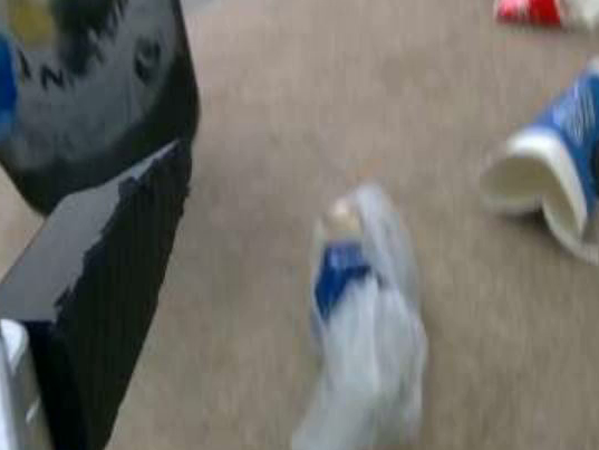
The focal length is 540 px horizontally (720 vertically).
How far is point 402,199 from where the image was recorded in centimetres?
45.2

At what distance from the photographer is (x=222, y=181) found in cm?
54.5

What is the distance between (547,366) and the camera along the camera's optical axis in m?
0.313

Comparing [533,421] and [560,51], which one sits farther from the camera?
[560,51]

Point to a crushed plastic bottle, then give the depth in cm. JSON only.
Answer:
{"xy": [364, 326], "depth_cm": 30.1}

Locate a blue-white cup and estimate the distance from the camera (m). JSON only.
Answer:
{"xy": [551, 152], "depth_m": 0.354}

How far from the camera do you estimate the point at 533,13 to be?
0.586 meters

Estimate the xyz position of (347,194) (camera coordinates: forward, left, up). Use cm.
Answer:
(47.6, -4.2, 2.1)

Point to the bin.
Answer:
(89, 44)

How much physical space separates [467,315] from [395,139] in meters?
0.191

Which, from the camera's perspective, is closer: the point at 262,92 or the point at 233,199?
the point at 233,199

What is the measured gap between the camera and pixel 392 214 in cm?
37.6

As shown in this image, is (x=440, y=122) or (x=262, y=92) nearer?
(x=440, y=122)

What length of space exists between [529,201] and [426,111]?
16.8cm

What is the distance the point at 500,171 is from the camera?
400mm

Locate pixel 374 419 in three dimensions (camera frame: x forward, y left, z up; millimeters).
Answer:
(302, -41, -80)

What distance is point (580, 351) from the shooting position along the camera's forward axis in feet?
1.027

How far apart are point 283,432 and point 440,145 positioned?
252 mm

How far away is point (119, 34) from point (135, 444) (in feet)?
0.812

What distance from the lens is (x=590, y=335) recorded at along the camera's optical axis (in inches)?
12.49
